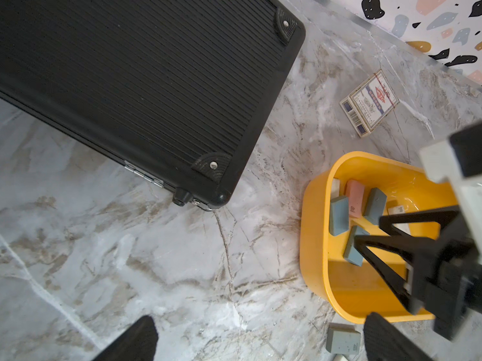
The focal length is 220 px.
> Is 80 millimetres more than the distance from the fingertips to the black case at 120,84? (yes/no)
no
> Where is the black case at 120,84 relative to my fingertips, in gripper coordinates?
left by 102 millimetres, up by 87 millimetres, forward by 118 millimetres
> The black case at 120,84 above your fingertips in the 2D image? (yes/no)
yes
